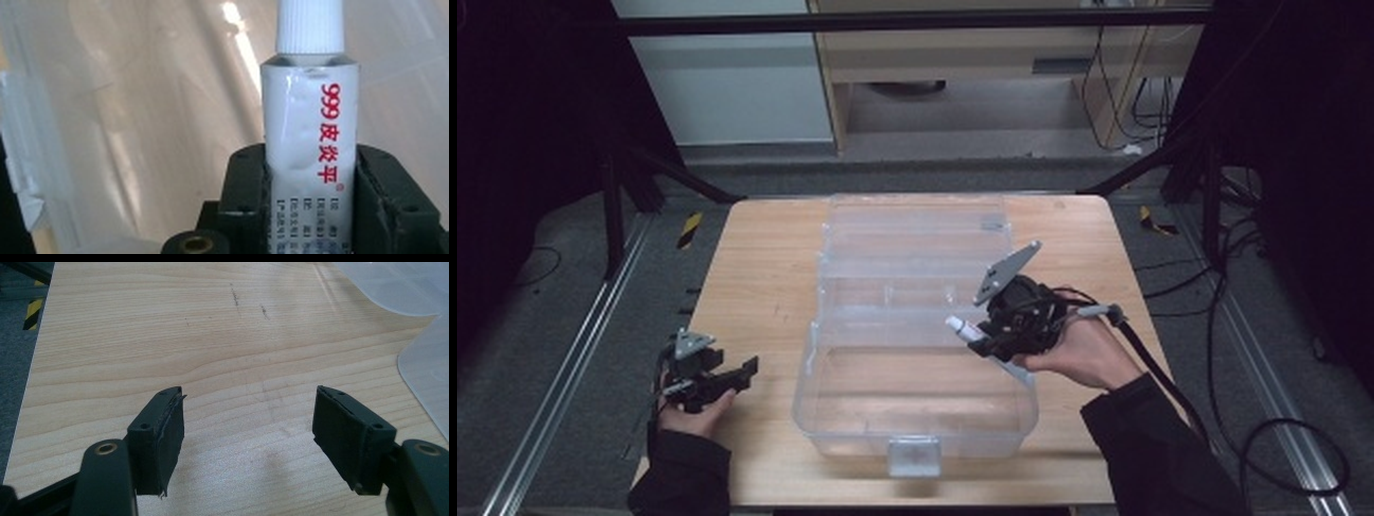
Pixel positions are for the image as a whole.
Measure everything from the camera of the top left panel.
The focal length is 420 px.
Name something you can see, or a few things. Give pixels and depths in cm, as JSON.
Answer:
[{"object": "white ointment tube", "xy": [310, 142], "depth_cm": 8.9}]

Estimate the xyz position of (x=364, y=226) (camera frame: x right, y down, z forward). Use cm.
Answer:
(3.1, 2.2, 8.7)

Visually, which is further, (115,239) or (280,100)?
(115,239)

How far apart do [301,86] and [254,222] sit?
3.0cm

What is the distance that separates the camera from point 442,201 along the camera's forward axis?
0.264 metres

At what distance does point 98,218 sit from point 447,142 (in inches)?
9.61

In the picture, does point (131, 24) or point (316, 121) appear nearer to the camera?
point (316, 121)

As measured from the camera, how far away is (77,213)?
0.282 m

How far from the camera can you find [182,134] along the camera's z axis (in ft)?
0.962

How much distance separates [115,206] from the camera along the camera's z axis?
0.281 metres

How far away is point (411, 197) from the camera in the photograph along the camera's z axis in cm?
7.6

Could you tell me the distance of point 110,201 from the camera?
28.3cm

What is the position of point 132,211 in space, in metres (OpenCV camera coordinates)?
(-0.059, 0.056, 0.279)

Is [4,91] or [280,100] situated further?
[4,91]

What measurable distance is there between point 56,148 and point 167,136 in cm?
7.5

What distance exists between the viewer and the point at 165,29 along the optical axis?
32.0 centimetres

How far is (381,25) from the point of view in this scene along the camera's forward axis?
307 mm

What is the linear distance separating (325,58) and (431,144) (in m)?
0.224
